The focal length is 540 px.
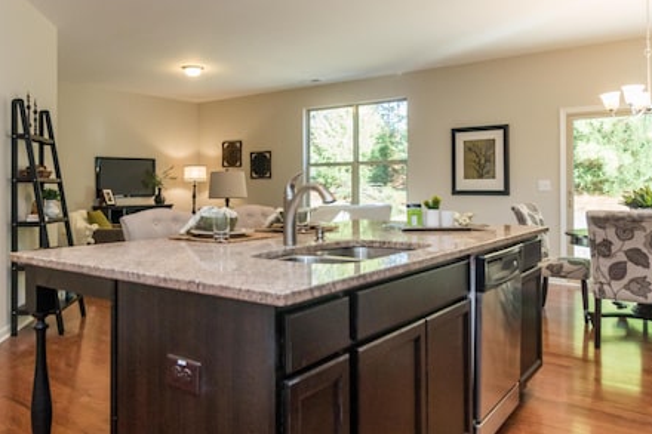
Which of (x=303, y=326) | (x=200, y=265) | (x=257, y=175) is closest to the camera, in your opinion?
(x=303, y=326)

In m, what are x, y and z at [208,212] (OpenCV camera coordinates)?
(-0.51, -0.02, 2.30)

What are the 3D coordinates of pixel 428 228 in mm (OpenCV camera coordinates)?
(519, 57, 2775)

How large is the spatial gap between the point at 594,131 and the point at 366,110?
285cm

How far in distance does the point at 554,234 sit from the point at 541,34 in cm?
210

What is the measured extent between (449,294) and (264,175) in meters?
6.53

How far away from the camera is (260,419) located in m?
1.23

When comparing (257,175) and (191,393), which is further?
(257,175)

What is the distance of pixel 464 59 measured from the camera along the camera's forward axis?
6.14 m

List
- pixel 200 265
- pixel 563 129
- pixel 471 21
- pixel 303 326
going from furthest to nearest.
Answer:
pixel 563 129 > pixel 471 21 > pixel 200 265 > pixel 303 326

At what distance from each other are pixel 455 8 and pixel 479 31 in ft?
2.55

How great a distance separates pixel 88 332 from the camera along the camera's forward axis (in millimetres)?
3925

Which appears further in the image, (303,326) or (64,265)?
(64,265)

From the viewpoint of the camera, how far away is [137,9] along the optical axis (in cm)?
420

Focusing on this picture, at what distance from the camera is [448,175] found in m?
6.59

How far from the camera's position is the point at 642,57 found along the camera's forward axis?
5.30 m

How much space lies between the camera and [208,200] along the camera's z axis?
8.95m

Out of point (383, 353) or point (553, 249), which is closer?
point (383, 353)

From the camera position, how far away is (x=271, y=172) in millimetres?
8172

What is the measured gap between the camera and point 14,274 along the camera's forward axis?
12.1 feet

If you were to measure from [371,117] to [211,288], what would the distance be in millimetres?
6342

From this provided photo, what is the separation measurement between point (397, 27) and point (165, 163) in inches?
197

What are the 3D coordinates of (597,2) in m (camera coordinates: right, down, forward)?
(2.12, -1.68, 4.23)
